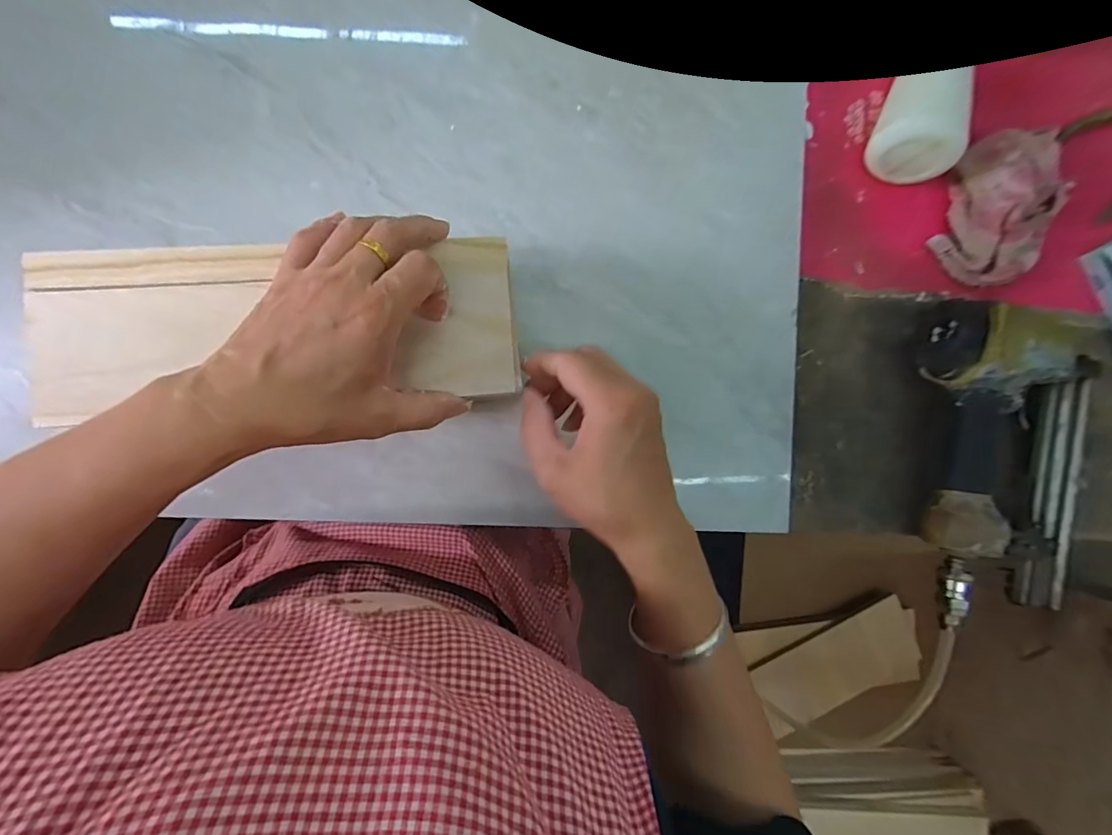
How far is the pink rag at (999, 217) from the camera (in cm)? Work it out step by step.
Edge pixels: (1044, 129), (967, 286)
True size ≈ 14.9 cm
Size in the image = sqrt((1044 - 967)^2 + (286 - 129)^2) = 175 px
Focal length ≈ 480 px
Depth = focal length * true size / size in the image = 480 * 14.9 / 175 = 40.9 cm
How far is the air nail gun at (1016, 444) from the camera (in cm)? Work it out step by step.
Edge pixels: (961, 302), (961, 625)
True size ≈ 25.8 cm
Size in the image = 625 - 302 = 323 px
Depth = focal length * true size / size in the image = 480 * 25.8 / 323 = 38.3 cm
